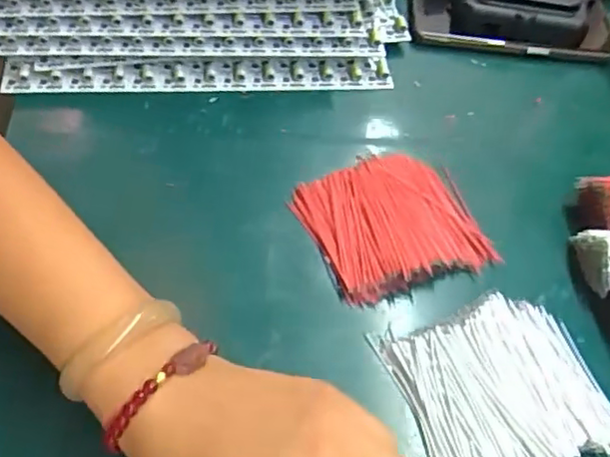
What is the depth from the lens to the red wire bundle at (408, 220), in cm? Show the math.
Opposite edges: (293, 193), (501, 260)
Real size across the line of sight ~ 13.8 cm
Apparent size = sqrt((501 - 293)**2 + (260 - 193)**2) = 219 px
Focal length ~ 610 px
Depth = focal length * real size / apparent size = 610 * 13.8 / 219 = 38.4 cm
